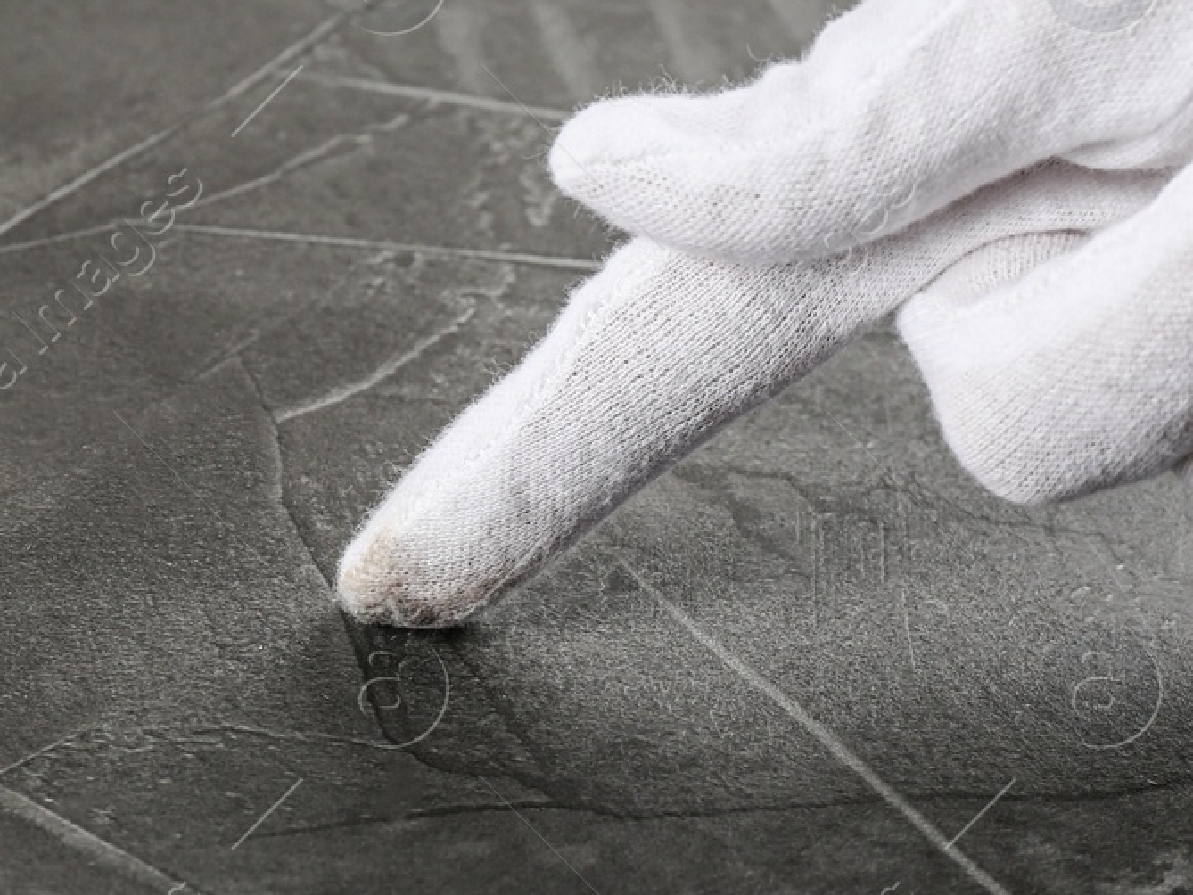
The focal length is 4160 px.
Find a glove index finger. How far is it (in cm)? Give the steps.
Pixel: (653, 393)
Endpoints: (339, 574), (1149, 180)
Size in the image = √((1149 − 339)² + (574 − 180)²) = 901 px
Real size ≈ 11.0 cm
Depth = focal length × real size / size in the image = 4160 × 11.0 / 901 = 50.8 cm
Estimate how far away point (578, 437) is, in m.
0.512
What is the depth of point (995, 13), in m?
0.469
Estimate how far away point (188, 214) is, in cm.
63.9
